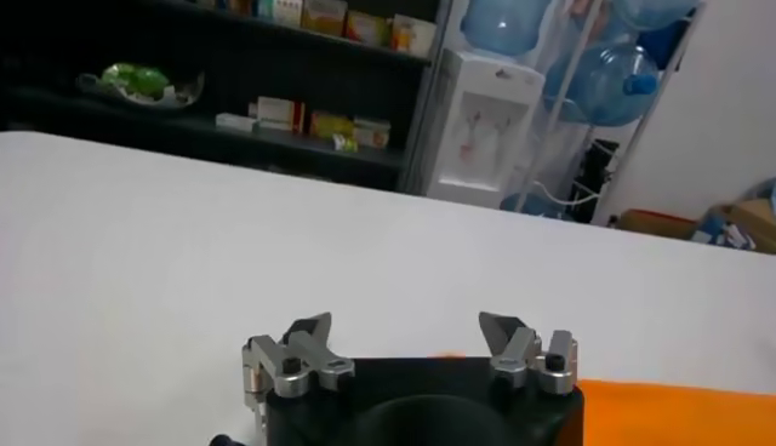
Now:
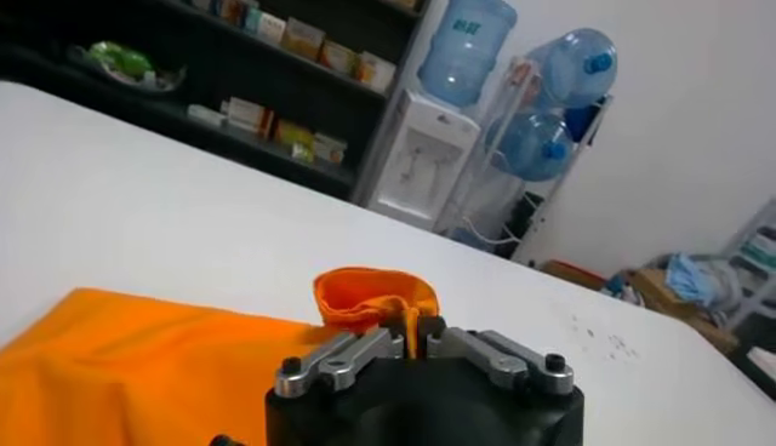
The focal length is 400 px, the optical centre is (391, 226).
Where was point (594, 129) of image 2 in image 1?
[682, 50]
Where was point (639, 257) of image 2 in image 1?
[734, 189]
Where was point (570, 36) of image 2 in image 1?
out of view
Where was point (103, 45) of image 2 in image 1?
[115, 68]
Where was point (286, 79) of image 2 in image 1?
[311, 65]
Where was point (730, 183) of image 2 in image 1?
out of view
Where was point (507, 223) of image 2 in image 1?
[578, 179]
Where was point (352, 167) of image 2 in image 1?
[400, 149]
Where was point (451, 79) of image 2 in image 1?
[503, 24]
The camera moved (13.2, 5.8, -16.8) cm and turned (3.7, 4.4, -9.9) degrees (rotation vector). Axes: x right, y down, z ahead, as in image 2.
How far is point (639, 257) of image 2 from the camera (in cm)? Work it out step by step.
In image 1: (734, 189)
Lens distortion: small
With the camera's turn undone = (734, 189) rotated by (-3.7, -4.4, 9.9) degrees = (683, 270)
Disparity in x = 683 - 639 = 44 px
Pixels from centre = 683 - 391 = 292 px
Depth = (focal length * move right - pixels from centre * move ahead) / disparity = (400 * 13.2 - 292 * (-16.8)) / 44 = (5280 - (-4905.6)) / 44 = 10185.6 / 44 = 231.5 cm
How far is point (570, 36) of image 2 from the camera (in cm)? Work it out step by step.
In image 1: out of view, so can't triangulate
Estimated depth ≈ 142.7 cm
